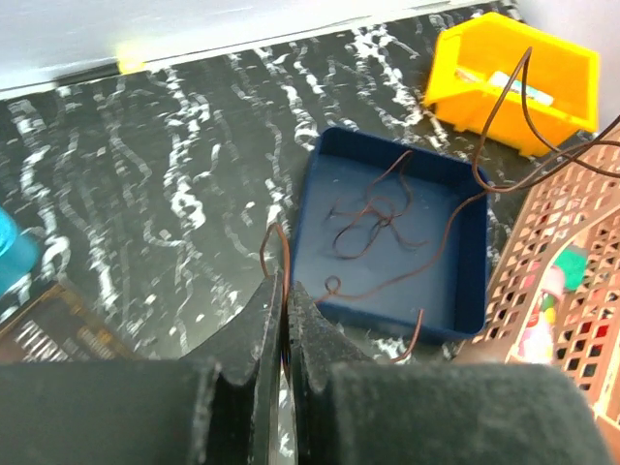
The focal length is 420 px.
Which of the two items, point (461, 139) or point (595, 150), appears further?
point (461, 139)

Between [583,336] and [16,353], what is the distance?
51.0cm

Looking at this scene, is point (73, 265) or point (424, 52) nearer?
point (73, 265)

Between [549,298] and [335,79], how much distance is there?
0.341 m

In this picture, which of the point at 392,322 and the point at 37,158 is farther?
the point at 37,158

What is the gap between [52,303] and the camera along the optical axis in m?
0.353

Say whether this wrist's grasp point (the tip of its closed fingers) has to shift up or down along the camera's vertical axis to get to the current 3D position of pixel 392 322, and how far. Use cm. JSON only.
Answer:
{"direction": "down", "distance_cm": 5.9}

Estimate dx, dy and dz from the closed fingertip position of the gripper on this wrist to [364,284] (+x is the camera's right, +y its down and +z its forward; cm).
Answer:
(6.5, 3.4, 28.2)

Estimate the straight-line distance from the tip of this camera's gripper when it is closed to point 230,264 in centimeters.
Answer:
27.0

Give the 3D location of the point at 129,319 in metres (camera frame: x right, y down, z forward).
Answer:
(-0.165, 0.079, 0.372)

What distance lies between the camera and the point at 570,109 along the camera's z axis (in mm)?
523

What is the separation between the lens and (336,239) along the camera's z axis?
440mm

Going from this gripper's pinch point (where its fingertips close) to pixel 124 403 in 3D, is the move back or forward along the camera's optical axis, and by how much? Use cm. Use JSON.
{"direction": "back", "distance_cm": 11.8}

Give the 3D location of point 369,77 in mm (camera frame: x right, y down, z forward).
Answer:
(74, -195, 532)

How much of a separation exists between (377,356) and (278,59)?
1.194 ft

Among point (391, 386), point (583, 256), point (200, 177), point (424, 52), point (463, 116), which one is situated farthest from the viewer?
point (424, 52)

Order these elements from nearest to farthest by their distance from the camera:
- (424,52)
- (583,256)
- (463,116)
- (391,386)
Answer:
(391,386), (583,256), (463,116), (424,52)

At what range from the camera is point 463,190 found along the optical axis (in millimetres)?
469

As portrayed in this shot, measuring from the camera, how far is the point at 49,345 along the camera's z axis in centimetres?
34.1

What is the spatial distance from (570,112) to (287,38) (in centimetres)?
35.9

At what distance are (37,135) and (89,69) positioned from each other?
0.321 feet

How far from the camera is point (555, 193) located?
461 mm

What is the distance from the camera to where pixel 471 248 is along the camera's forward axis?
43.8cm

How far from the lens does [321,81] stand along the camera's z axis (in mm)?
514

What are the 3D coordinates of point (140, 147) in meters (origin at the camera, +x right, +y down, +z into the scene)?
(-0.179, -0.089, 0.433)

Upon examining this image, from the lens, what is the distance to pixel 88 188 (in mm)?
407

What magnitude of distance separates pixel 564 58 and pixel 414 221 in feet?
0.929
